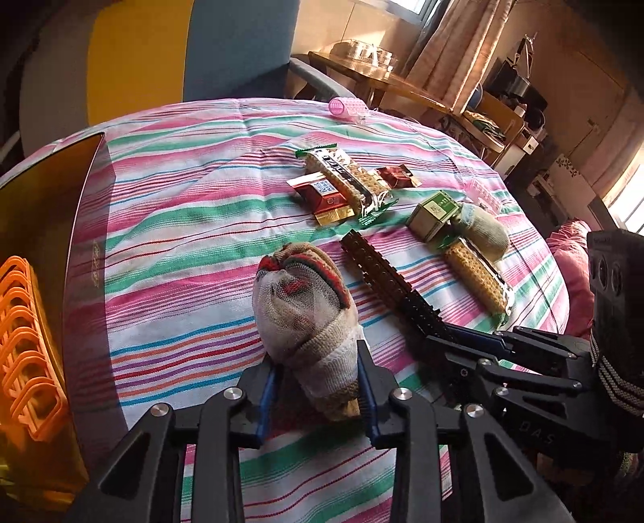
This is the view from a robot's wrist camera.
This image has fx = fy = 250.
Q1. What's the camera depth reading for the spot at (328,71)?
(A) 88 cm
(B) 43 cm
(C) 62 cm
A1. A

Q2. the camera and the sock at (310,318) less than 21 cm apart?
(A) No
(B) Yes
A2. B

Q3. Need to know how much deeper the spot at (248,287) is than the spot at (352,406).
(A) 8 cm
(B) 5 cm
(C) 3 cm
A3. B

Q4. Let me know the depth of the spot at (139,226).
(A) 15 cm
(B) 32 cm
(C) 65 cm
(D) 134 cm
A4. A

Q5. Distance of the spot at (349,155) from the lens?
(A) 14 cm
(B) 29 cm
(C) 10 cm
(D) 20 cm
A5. B

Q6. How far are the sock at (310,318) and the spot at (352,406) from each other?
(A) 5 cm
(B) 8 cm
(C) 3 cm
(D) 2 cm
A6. A

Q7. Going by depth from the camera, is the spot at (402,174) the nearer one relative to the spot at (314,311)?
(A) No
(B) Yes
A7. A

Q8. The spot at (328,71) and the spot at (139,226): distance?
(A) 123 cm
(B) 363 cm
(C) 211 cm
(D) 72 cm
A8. A

